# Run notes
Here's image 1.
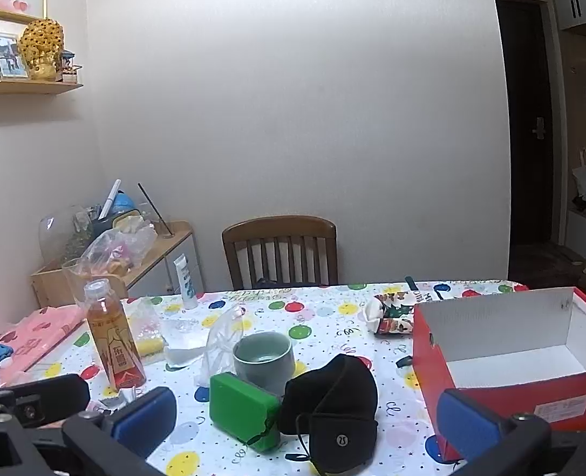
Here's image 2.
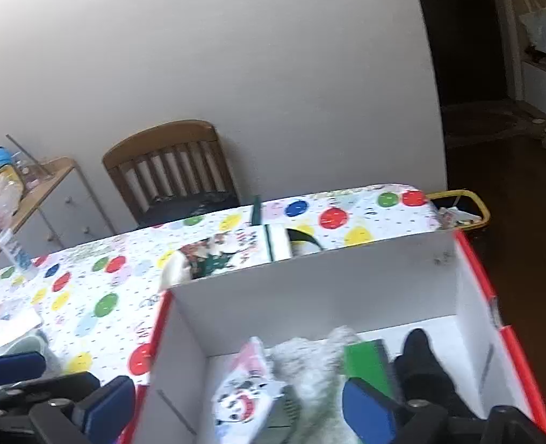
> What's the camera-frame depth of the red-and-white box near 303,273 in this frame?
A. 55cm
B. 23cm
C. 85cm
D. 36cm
D. 36cm
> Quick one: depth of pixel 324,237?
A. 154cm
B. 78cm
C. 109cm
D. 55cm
D. 55cm
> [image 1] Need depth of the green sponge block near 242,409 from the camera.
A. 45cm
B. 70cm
A. 45cm
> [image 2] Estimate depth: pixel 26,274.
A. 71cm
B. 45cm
A. 71cm
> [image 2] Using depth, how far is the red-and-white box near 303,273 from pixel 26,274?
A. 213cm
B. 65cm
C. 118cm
B. 65cm
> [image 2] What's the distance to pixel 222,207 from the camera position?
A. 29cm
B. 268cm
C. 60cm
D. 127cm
D. 127cm
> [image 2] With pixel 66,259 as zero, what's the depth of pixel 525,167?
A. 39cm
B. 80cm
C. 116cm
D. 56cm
C. 116cm
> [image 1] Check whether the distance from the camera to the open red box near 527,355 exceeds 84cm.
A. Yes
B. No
B. No
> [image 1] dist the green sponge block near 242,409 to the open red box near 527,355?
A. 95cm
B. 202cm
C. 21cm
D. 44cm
D. 44cm
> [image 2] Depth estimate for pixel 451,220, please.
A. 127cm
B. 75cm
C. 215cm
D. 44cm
A. 127cm
